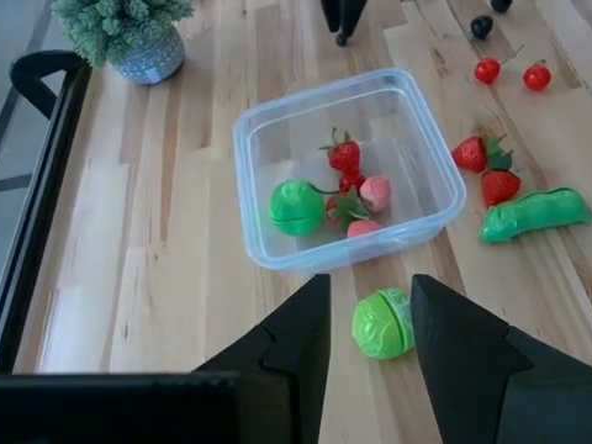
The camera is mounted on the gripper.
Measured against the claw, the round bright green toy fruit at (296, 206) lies left.
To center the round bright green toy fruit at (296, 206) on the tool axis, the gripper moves 0.051 m to the left and 0.048 m down.
